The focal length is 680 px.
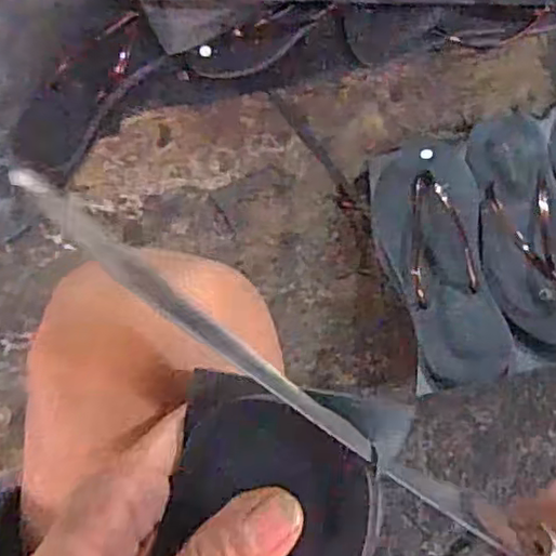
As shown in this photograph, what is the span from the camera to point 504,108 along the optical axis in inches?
26.60

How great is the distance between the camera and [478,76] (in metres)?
0.687

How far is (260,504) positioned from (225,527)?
13mm

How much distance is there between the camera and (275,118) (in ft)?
2.435

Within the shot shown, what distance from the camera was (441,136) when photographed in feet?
2.215

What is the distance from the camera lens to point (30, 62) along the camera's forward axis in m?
0.783

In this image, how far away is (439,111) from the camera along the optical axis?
0.698 meters

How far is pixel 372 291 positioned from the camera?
689 mm

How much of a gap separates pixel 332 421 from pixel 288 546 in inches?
1.66

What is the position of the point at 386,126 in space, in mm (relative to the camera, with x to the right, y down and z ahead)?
(117, -160, 706)

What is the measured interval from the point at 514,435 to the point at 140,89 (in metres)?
0.530

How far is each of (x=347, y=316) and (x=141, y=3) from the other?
39.4 cm

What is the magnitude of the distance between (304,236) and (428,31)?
0.819 feet

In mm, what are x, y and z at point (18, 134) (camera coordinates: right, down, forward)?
(-274, -156, 775)

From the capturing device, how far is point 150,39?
2.449 ft

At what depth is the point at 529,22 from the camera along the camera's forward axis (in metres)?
0.664

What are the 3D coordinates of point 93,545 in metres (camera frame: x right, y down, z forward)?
(-0.058, 0.086, 0.232)

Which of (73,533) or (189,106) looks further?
(189,106)

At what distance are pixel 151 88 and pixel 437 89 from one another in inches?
12.14
